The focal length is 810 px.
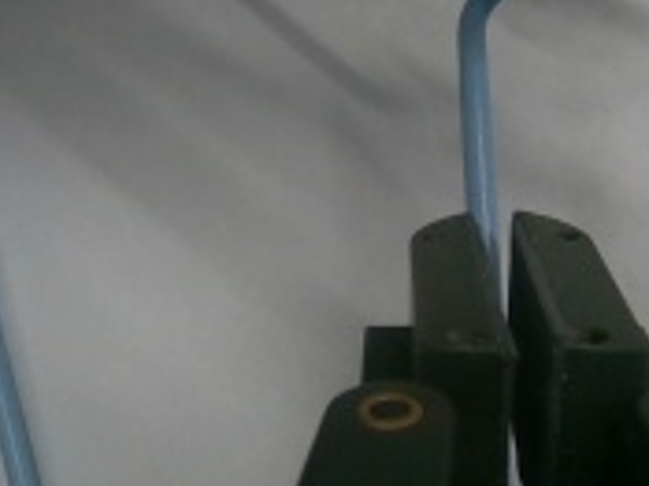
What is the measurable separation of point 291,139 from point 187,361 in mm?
47

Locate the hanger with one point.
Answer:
(476, 105)

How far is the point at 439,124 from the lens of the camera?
155 millimetres

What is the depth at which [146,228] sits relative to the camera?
0.157 meters

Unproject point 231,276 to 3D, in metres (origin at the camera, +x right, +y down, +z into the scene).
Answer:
(-0.016, 0.006, 0.151)

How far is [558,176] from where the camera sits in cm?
14.7

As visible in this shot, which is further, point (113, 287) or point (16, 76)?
point (16, 76)

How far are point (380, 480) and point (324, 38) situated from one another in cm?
12.1

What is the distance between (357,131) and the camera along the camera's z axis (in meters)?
0.157

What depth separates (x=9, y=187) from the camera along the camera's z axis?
16.5 cm

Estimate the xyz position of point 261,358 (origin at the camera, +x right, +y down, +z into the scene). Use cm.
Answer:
(-1.1, 2.0, 14.4)

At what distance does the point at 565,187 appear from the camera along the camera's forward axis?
0.479 ft

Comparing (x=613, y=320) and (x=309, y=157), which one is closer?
(x=613, y=320)

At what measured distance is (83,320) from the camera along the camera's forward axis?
152mm

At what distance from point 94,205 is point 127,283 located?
1.8cm

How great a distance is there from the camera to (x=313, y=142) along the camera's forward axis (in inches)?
6.22

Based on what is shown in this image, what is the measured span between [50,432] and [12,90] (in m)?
0.071

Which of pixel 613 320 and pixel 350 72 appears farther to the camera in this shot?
pixel 350 72
